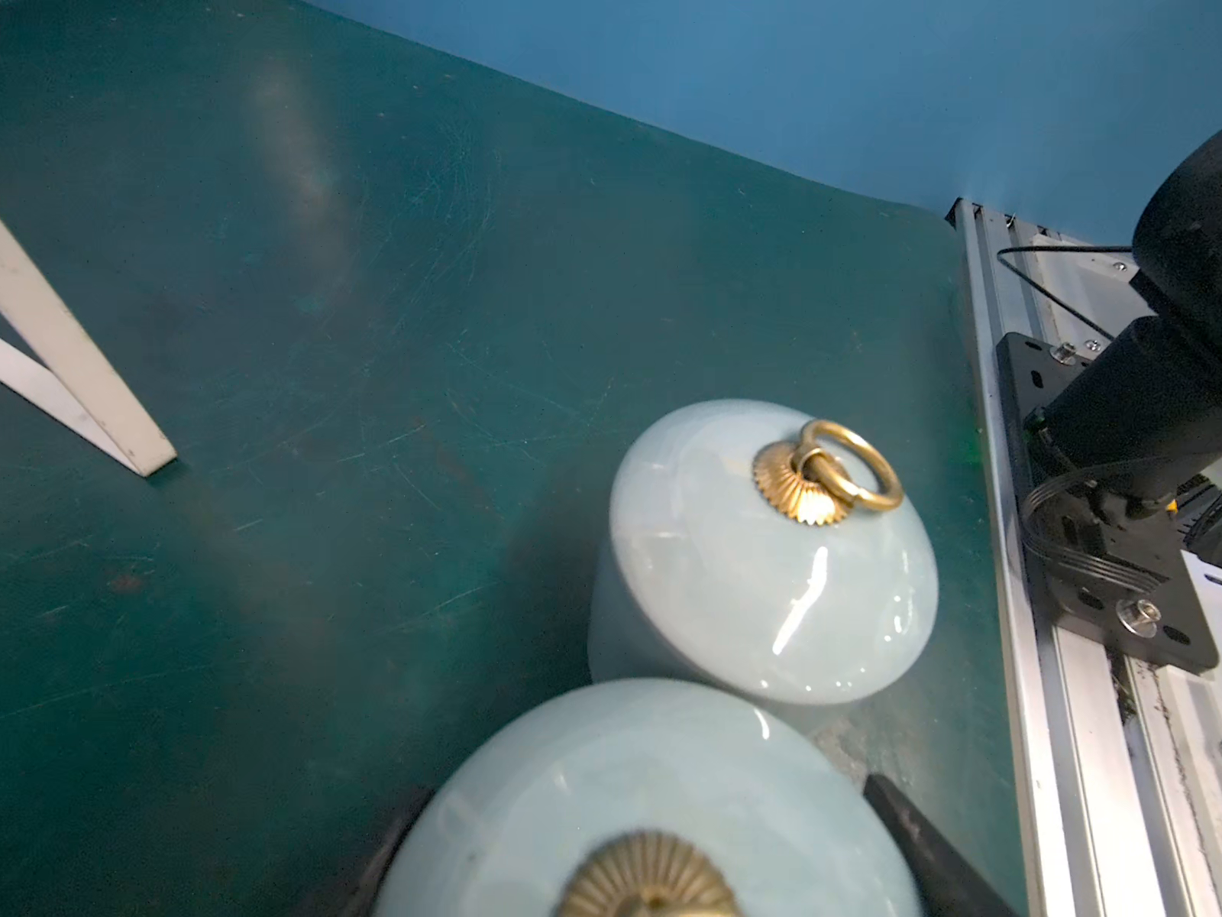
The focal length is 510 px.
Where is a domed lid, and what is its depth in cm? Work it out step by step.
Location: (794, 606)
Edges: (635, 443), (906, 669)
Apparent size = sqrt((906 - 635)**2 + (669 - 443)**2) = 353 px
True size ~ 7.0 cm
Depth = focal length * true size / apparent size = 510 * 7.0 / 353 = 10.1 cm
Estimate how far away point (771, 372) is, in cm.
26.0
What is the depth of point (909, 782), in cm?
16.2
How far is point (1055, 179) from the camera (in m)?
0.401
